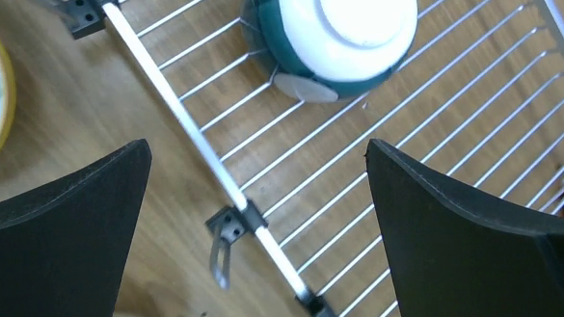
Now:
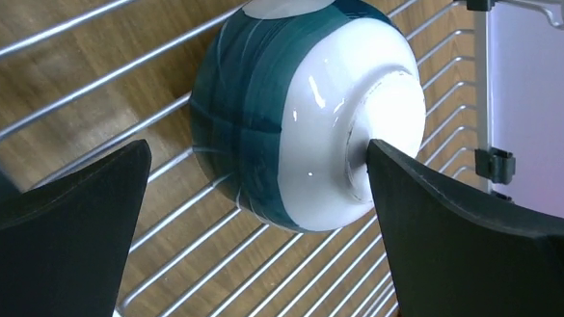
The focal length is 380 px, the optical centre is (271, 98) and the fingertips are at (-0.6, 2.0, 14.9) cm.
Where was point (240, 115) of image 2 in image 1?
out of view
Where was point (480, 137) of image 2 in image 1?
out of view
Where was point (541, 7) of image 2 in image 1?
out of view
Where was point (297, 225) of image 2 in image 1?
[317, 75]
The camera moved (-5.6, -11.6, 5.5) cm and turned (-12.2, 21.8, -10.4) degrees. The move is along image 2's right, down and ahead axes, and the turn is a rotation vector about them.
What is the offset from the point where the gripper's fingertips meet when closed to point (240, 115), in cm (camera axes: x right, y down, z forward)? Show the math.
In image 1: out of view, so can't triangulate
Depth by eye ≈ 14.0 cm
Right of the camera = (x - centre x) × depth / focal length = (240 - 271) × 14.0 / 380 = -1.1 cm
Down from the camera = (y - centre y) × depth / focal length = (115 - 98) × 14.0 / 380 = 0.6 cm
Offset = (right, down, depth) - fingertips = (-1.1, 0.6, 14.0) - (-0.6, 2.0, 14.9) = (-0.5, -1.4, -0.9) cm
Between the fingers? maybe
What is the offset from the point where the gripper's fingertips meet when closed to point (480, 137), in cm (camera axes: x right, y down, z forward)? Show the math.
In image 1: out of view, so can't triangulate
Depth by eye ≈ 33.2 cm
Right of the camera ≈ 18.5 cm
Down from the camera ≈ 3.4 cm
Offset = (right, down, depth) - fingertips = (18.5, 3.4, 33.2) - (-0.6, 2.0, 14.9) = (19.1, 1.4, 18.3) cm
Between the fingers? no
